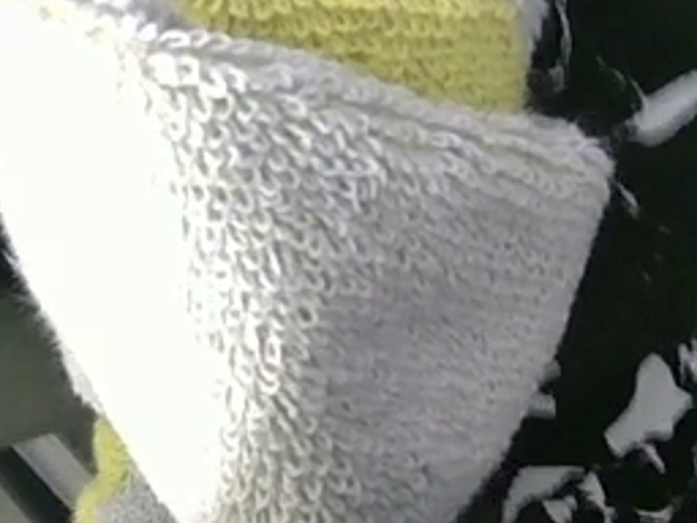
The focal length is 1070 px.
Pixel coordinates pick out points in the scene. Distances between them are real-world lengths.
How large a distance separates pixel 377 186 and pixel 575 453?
0.07m

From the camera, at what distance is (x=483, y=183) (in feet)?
0.28

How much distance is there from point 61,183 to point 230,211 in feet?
0.06

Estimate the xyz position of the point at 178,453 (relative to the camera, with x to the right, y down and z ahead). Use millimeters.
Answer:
(-15, 17, 92)

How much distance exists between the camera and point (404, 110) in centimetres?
8.3

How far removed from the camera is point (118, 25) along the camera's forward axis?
8.7cm

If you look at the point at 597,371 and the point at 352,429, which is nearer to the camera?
the point at 352,429

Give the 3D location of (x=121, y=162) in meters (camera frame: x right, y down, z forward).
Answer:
(-0.019, -0.008, 0.088)

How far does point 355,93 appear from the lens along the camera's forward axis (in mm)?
82

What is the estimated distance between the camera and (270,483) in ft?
0.29

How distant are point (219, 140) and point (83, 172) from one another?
16mm

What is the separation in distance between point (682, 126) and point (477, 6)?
1.25 inches

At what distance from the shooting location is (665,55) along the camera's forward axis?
120mm

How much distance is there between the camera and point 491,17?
10.3 cm

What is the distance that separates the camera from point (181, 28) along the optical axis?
0.09 metres

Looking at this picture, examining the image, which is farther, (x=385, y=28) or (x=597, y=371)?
(x=597, y=371)

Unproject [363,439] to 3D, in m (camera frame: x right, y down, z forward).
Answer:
(0.001, 0.015, 0.088)

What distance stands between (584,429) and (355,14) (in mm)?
67

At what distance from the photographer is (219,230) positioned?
0.08 meters
